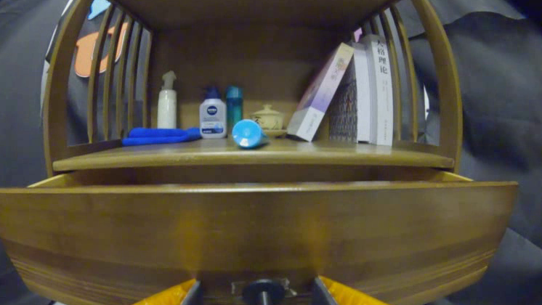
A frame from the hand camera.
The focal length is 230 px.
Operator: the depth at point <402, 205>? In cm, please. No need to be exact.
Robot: 13 cm
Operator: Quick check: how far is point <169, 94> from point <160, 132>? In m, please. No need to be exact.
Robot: 0.16 m
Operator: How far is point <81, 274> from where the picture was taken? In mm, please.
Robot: 110 mm
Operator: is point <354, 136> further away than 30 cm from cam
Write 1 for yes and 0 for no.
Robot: 1
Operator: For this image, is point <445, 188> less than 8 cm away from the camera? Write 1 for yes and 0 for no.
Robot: 0
